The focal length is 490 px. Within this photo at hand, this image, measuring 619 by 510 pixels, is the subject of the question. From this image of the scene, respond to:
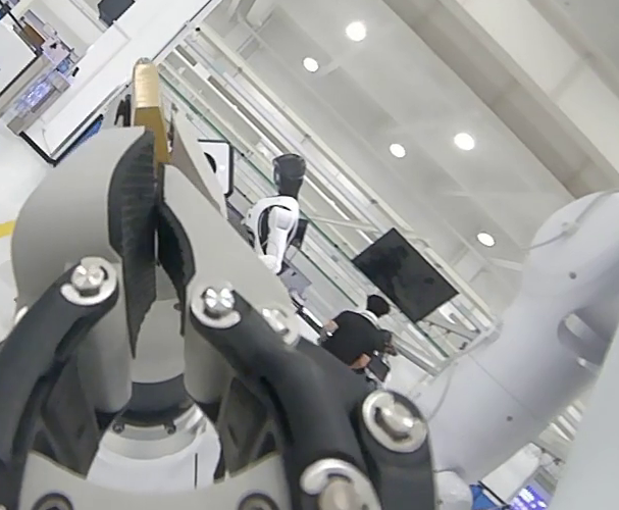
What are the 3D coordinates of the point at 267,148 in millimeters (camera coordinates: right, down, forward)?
(-494, -1325, 6142)

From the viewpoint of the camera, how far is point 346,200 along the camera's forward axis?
254.47 inches

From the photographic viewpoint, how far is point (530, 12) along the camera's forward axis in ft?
12.978

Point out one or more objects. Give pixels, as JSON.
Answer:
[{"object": "thin gold metal key", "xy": [144, 106]}]

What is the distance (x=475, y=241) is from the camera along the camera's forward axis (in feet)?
23.162

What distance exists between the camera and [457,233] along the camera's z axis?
697.9 cm

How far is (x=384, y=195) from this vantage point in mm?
6630

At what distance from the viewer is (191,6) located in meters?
3.610

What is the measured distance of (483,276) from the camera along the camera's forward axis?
7.176 meters

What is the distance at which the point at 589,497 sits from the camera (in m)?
0.288
